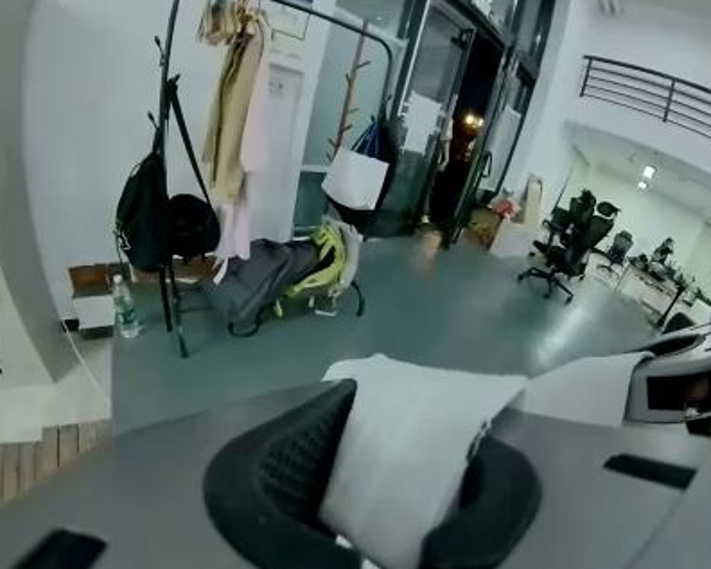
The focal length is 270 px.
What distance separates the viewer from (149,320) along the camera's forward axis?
128.0cm

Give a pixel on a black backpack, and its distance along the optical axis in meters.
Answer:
[146,221], 0.931 meters

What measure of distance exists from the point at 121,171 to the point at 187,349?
3.276 feet

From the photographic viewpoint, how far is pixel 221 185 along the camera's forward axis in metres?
0.888

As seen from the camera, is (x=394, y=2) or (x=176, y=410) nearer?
(x=176, y=410)

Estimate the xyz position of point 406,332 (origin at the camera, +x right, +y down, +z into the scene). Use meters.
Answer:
(0.333, 0.322, 1.765)

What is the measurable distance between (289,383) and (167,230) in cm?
87.3

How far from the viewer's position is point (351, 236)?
155.0cm

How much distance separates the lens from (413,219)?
3207 millimetres

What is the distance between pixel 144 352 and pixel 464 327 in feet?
6.555

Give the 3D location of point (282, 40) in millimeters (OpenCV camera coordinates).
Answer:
(-411, -1324, 1111)

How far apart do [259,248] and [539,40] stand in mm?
4784

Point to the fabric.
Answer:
[419,447]

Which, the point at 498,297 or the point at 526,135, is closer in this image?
the point at 498,297

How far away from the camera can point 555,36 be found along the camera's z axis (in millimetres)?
2396

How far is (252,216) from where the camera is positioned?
5.643ft

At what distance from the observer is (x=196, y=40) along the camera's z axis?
90.6cm

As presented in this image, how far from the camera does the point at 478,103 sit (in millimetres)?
2656

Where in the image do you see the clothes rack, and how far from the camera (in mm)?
[167, 79], 729 mm

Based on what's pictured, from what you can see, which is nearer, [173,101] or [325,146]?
[173,101]
